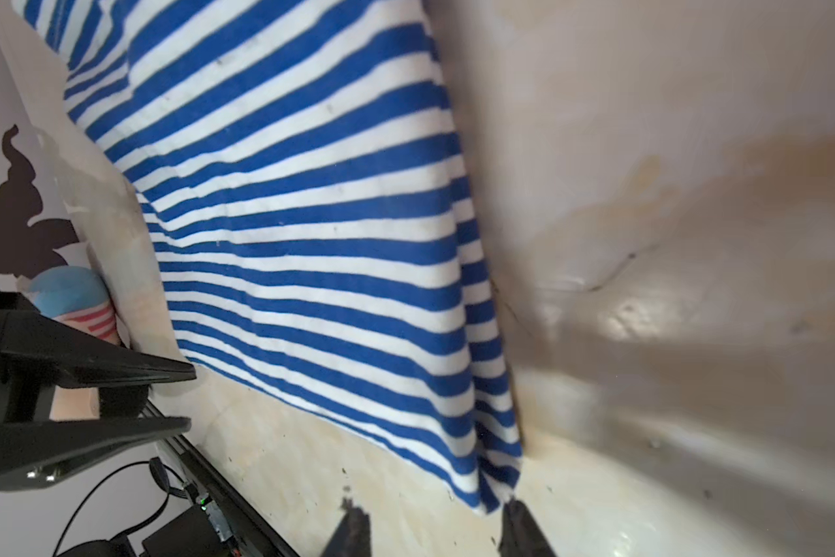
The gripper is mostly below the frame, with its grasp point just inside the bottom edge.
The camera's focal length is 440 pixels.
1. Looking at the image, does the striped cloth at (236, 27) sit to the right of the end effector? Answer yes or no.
no
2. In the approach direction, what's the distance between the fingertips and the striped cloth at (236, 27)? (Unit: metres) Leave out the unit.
0.050
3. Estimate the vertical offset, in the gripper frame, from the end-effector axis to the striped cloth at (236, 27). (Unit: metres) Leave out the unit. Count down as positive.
-0.092
